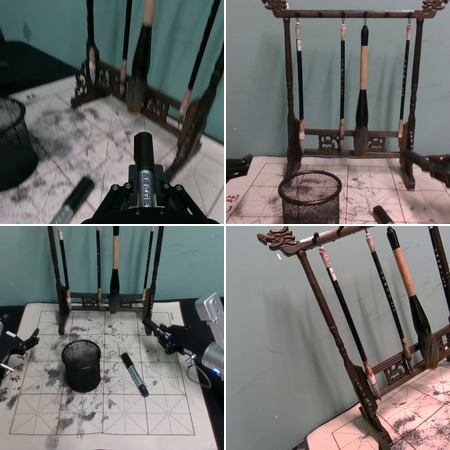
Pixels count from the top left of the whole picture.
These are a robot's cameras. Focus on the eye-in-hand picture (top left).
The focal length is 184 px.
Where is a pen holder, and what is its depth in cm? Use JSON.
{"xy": [7, 150], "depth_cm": 21.1}
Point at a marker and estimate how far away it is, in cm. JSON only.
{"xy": [73, 203], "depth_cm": 22.0}
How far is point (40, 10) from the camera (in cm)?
58.3
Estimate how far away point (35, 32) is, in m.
0.653
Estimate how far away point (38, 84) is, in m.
0.461
